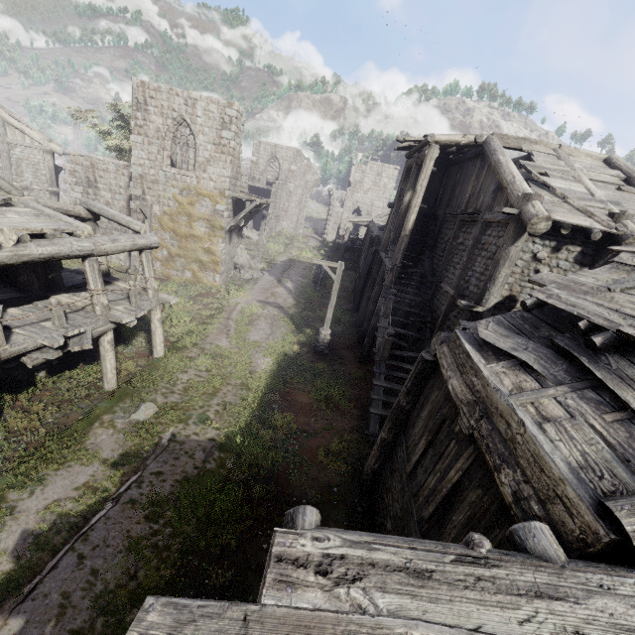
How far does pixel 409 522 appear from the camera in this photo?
19.0 feet

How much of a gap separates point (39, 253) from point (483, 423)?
10.4m

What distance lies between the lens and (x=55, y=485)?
288 inches

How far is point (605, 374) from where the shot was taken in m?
3.93

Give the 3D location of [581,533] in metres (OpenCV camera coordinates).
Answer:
(2.21, 1.80, 2.65)

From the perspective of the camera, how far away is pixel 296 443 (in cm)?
1028

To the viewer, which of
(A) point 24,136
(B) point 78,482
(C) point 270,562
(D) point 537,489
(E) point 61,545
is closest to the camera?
(C) point 270,562

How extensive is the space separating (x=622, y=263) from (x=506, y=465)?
448 centimetres

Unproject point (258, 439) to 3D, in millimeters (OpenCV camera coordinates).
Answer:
(-1814, 3735, 9758)

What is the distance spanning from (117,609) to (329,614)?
5997 millimetres

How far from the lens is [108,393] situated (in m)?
10.9

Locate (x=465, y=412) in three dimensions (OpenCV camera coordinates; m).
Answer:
(2.28, 1.46, 4.88)

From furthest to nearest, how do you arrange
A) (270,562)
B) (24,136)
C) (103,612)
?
(24,136)
(103,612)
(270,562)

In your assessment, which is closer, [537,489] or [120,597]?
[537,489]

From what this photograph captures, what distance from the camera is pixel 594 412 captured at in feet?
12.1

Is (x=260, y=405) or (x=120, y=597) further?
(x=260, y=405)

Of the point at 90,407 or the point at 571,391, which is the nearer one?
the point at 571,391

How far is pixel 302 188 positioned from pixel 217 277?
25.8 metres

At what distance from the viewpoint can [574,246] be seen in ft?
30.2

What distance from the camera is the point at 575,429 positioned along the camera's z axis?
3.50 meters

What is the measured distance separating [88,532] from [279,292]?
711 inches

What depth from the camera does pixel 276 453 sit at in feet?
32.0

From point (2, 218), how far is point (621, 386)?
12.6 metres
